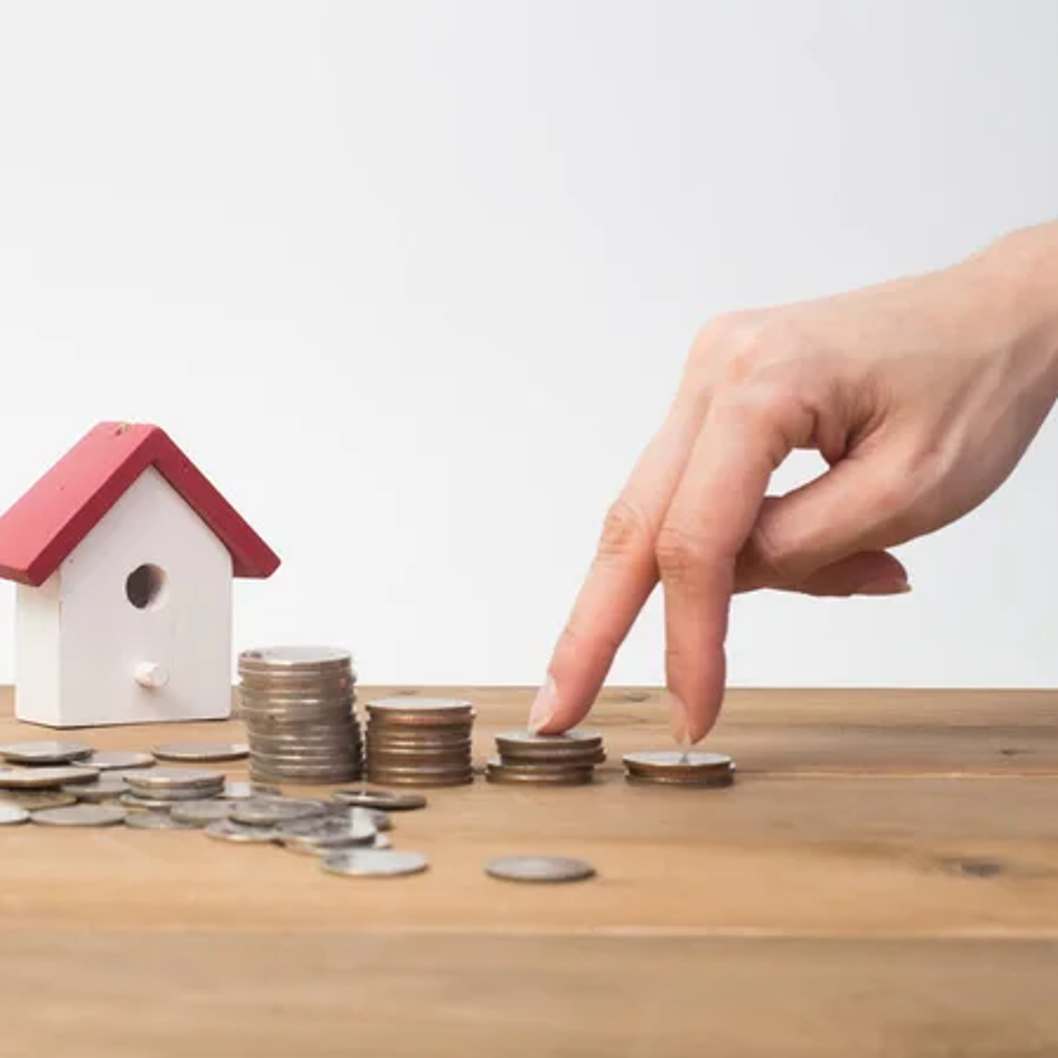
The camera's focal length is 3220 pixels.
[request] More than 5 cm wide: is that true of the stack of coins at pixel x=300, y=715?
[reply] no
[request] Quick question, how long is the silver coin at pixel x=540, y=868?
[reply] Around 2.0 cm, longest side.
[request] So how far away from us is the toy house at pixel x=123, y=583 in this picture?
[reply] Close to 85.8 cm.
